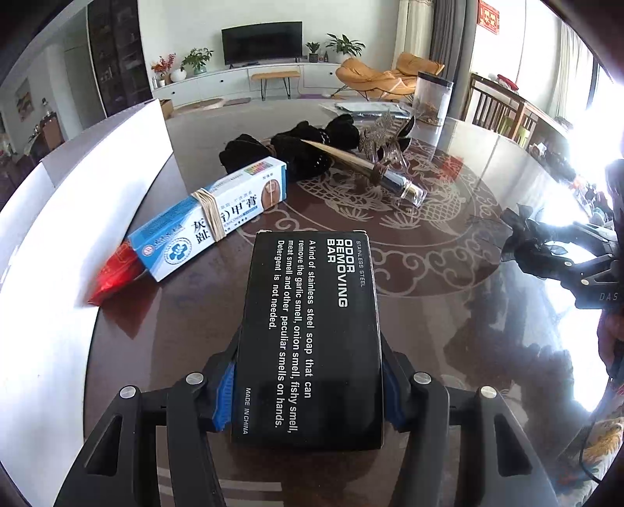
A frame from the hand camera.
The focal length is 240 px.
<question>How much is the width of the black box located at column 308, row 363? Reply in plain English.</question>
<answer>Measured across, the black box located at column 308, row 363 comes to 5.8 cm.</answer>
<question>Depth reading at the black box located at column 308, row 363? Reply in plain English.</question>
<answer>In this image, the depth of the black box located at column 308, row 363 is roughly 8.8 cm.</answer>
